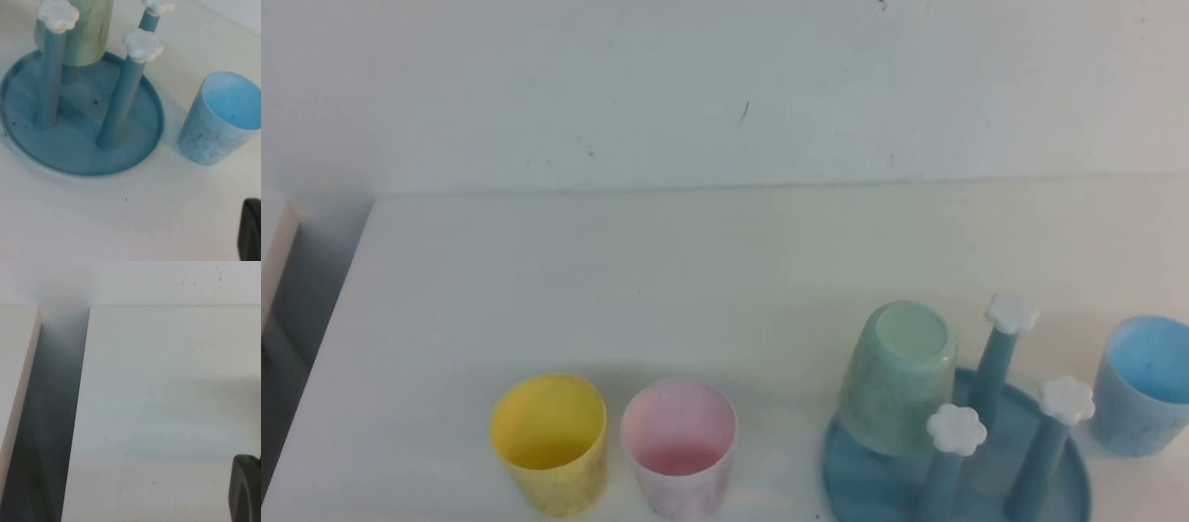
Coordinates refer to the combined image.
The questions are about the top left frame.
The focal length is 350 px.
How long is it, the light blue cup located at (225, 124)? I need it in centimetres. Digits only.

11

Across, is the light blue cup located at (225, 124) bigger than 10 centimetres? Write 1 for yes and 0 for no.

0

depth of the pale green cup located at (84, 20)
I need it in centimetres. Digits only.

32

